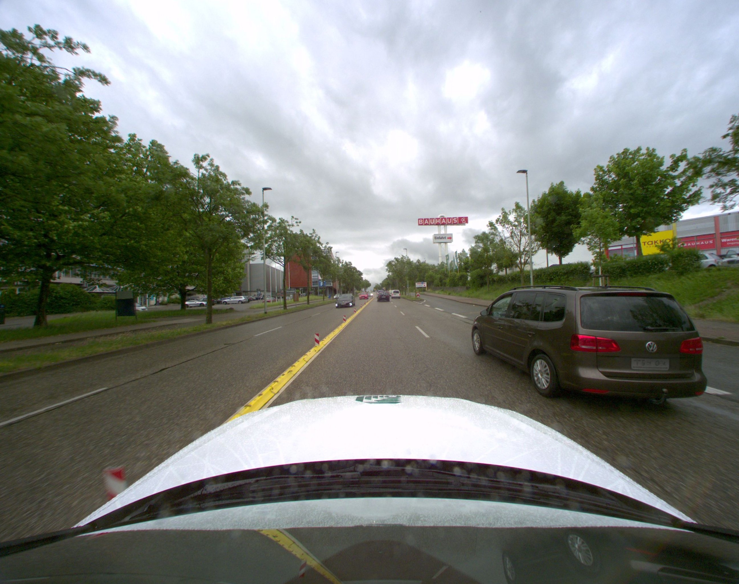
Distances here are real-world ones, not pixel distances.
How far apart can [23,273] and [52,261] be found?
1.32 metres

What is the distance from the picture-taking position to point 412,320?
14370 millimetres

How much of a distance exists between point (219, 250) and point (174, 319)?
40.7 ft

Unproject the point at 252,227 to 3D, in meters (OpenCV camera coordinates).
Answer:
(-6.60, -3.31, 14.89)

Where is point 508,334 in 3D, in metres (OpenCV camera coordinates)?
(2.46, 0.79, 5.10)

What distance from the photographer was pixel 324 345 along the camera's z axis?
8.08 meters

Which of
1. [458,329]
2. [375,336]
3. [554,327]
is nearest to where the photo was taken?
[554,327]

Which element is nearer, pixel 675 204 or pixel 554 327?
pixel 554 327

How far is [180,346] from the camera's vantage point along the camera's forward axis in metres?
9.70

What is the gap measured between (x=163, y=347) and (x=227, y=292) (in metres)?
22.3

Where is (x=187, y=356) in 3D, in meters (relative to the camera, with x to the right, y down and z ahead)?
(-5.23, 1.82, 7.71)

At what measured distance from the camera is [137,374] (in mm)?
5871

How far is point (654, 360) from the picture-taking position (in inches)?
111

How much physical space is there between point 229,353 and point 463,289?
147ft

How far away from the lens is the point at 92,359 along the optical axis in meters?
7.92

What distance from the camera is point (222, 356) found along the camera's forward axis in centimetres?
725

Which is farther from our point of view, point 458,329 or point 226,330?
point 226,330

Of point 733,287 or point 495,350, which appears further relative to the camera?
point 733,287

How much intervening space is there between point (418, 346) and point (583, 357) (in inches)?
183

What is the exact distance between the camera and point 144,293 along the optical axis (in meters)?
29.0

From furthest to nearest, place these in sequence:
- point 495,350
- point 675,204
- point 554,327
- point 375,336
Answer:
point 675,204 > point 375,336 > point 495,350 > point 554,327

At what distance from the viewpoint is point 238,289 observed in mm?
30216

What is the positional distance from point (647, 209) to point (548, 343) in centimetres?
2001
